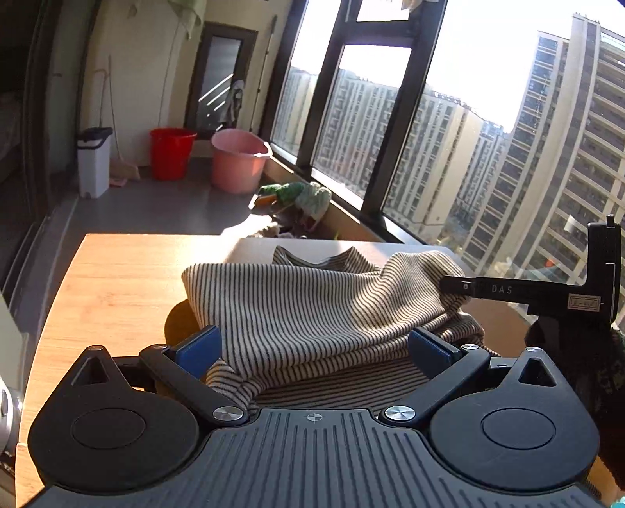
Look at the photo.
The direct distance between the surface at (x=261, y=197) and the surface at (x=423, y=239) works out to 98.0 cm.
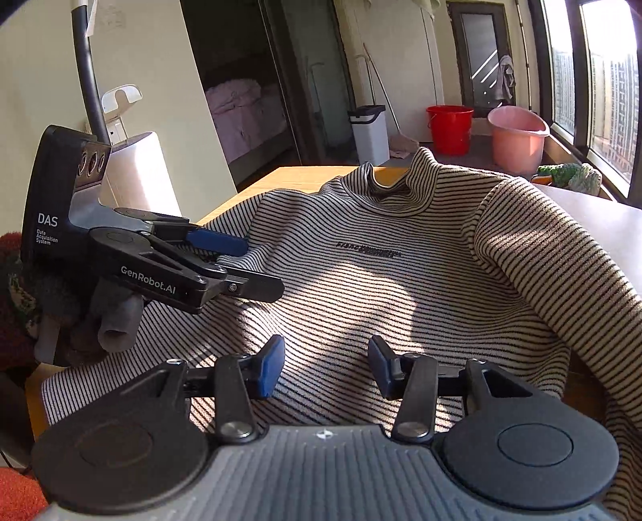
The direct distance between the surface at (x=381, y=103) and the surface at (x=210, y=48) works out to 130.3 cm.
